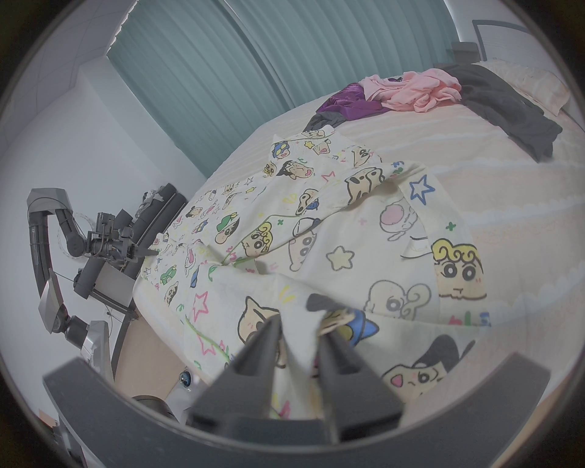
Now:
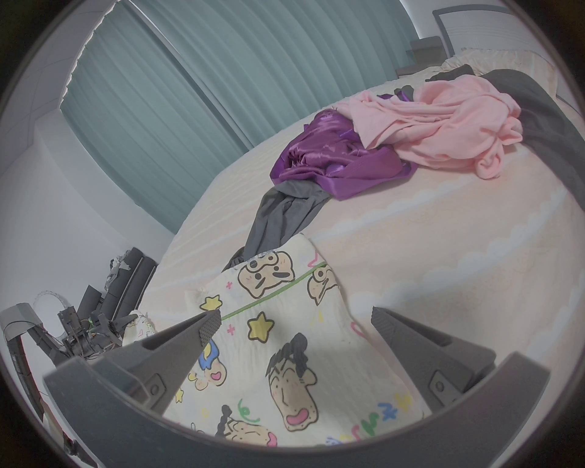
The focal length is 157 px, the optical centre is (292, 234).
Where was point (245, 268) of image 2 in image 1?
[304, 132]
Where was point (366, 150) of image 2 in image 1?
[365, 101]
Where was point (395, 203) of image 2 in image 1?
[372, 119]
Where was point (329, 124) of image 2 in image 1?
[352, 89]
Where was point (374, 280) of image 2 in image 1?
[355, 134]
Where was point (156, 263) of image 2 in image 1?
[187, 200]
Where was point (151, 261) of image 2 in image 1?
[183, 198]
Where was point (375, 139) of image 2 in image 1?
[370, 97]
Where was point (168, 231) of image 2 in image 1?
[201, 174]
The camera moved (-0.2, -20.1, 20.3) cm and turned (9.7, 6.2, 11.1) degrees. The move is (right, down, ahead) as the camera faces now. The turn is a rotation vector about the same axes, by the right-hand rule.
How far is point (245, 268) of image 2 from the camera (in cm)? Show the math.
Same point in image 1: (304, 132)
Lens distortion: too large to triangulate
Depth ≈ 14.5 cm
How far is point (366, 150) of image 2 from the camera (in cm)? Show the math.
Same point in image 1: (365, 101)
Lens distortion: too large to triangulate
Depth ≈ 16.1 cm
